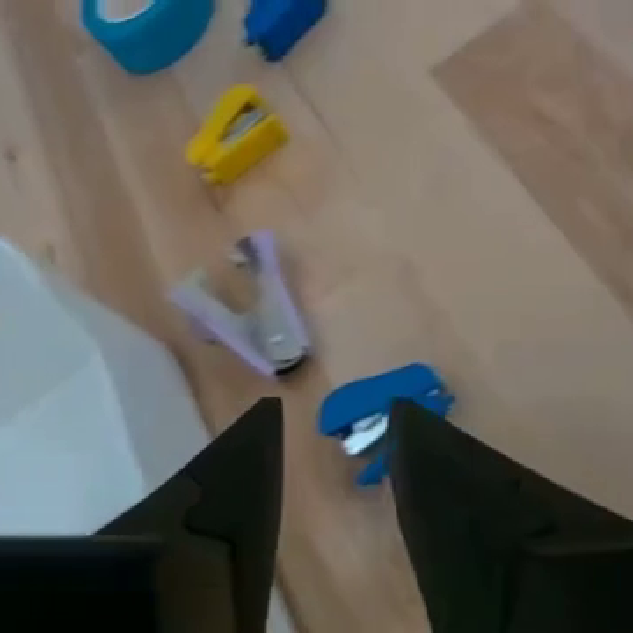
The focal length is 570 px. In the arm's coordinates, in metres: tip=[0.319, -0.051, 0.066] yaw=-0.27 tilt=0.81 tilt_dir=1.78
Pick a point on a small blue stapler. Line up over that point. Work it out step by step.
Small blue stapler: at (356, 407)
Where the gripper would land: (429, 461)
Gap right in the picture ≈ -0.017 m
Gap up in the picture ≈ 0.015 m
Picture right, in the arm's axes = (cos(yaw), sin(yaw)) = (cos(-0.27), sin(-0.27)) = (0.964, -0.267)
Picture up, in the arm's axes = (-sin(yaw), cos(yaw)) = (0.267, 0.964)
Move = gap right × picture right + gap up × picture up = -0.017 × (0.964, -0.267) + 0.015 × (0.267, 0.964) = (-0.012, 0.019) m
Goal = tip + move = (0.319, -0.051) + (-0.012, 0.019) = (0.307, -0.032) m
Length of the move = √((-0.012)² + 0.019²) = 0.022 m
Already lined up (within 0.02 m)? 0.022 ≥ 0.02, so no
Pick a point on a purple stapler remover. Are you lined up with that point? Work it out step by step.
Purple stapler remover: at (261, 333)
Where the gripper would land: (429, 461)
Gap right in the picture ≈ -0.052 m
Gap up in the picture ≈ 0.045 m
Picture right, in the arm's axes = (cos(yaw), sin(yaw)) = (cos(-0.27), sin(-0.27)) = (0.964, -0.267)
Picture up, in the arm's axes = (-sin(yaw), cos(yaw)) = (0.267, 0.964)
Move = gap right × picture right + gap up × picture up = -0.052 × (0.964, -0.267) + 0.045 × (0.267, 0.964) = (-0.038, 0.057) m
Goal = tip + move = (0.319, -0.051) + (-0.038, 0.057) = (0.281, 0.006) m
Length of the move = √((-0.038)² + 0.057²) = 0.069 m
Lined up (within 0.02 m)? 0.069 ≥ 0.02, so no
